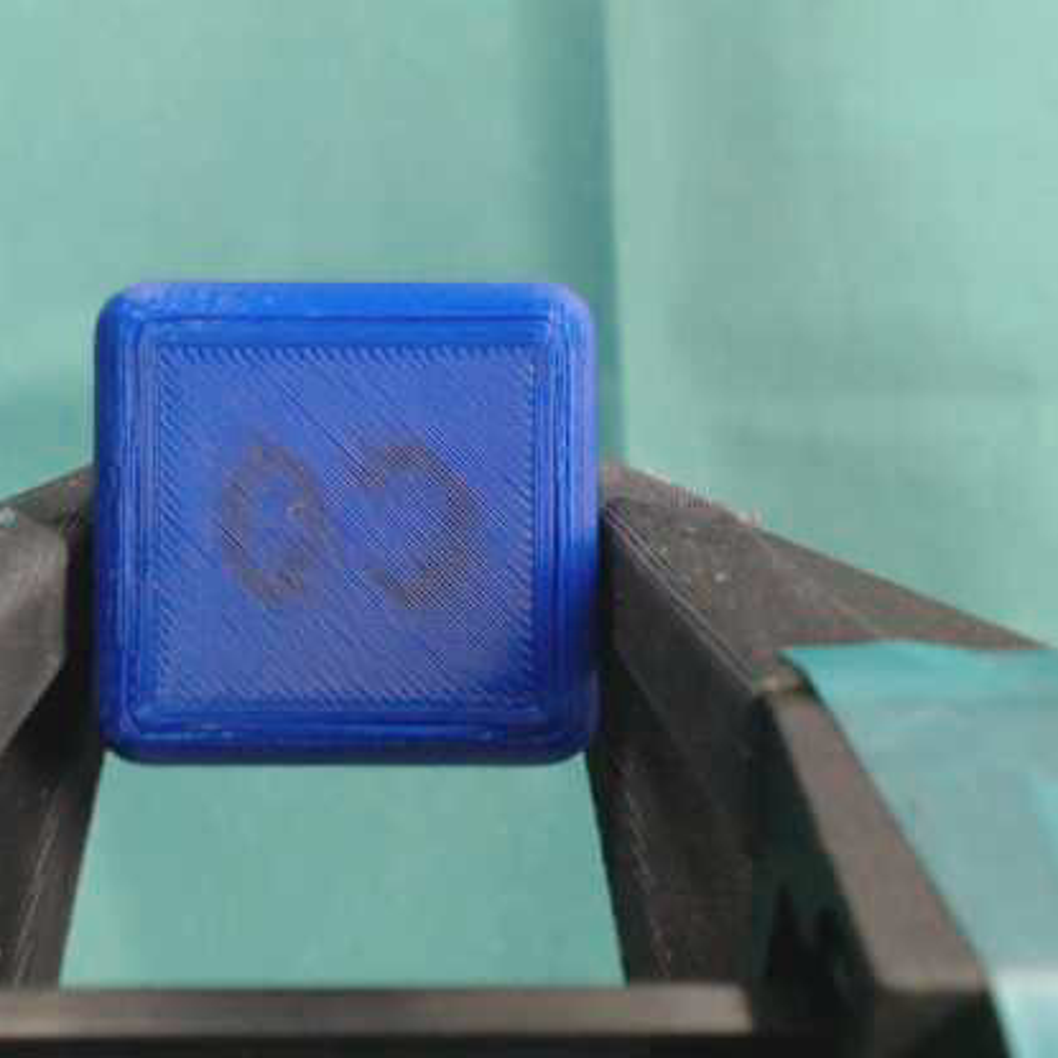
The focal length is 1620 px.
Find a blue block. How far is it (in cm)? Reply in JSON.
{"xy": [347, 536], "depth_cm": 13.6}
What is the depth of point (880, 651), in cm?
10.4
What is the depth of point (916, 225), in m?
0.417
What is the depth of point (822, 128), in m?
0.423
